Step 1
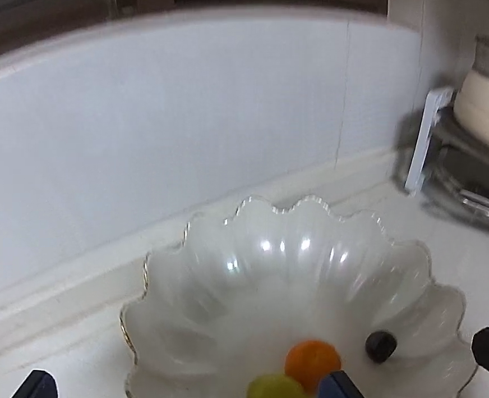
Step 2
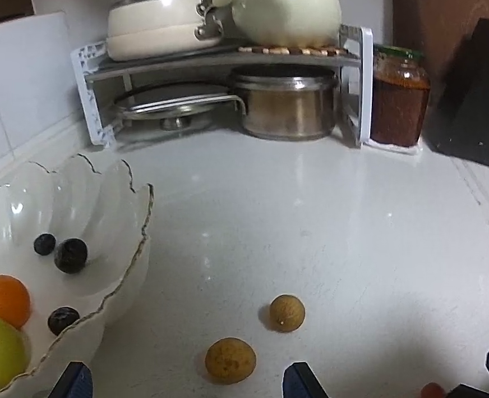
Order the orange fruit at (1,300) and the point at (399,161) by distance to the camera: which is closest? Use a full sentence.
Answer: Of the orange fruit at (1,300) and the point at (399,161), the lower depth value goes to the orange fruit at (1,300).
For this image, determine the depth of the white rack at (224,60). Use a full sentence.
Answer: In this image, the depth of the white rack at (224,60) is roughly 0.422 m.
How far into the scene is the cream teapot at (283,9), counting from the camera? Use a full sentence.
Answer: The distance from the camera to the cream teapot at (283,9) is 0.404 m.
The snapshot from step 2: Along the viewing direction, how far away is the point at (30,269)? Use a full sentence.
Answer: The point at (30,269) lies at roughly 0.254 m from the camera.
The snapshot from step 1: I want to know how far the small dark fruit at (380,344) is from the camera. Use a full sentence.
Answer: The small dark fruit at (380,344) has a depth from the camera of 0.259 m.
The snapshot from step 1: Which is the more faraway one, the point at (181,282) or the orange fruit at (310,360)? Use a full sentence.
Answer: Measured from the camera, the farther of the point at (181,282) and the orange fruit at (310,360) is the point at (181,282).
